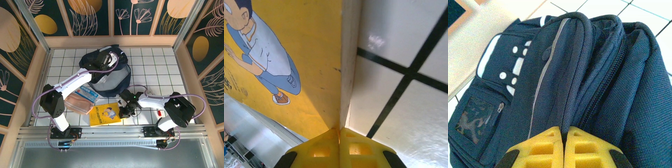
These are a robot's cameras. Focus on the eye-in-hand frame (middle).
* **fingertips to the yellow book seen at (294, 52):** 61 millimeters
